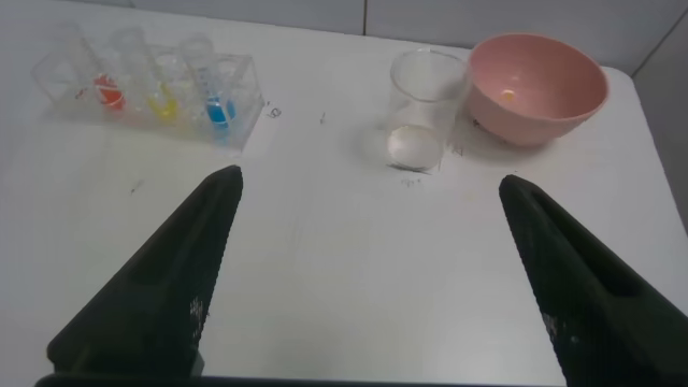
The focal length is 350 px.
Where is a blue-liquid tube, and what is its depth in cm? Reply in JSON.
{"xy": [197, 49], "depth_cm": 33.7}
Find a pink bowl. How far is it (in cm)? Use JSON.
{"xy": [539, 89], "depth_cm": 43.5}
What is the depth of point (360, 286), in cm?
32.7
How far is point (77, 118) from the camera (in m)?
0.45
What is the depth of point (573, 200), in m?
0.38
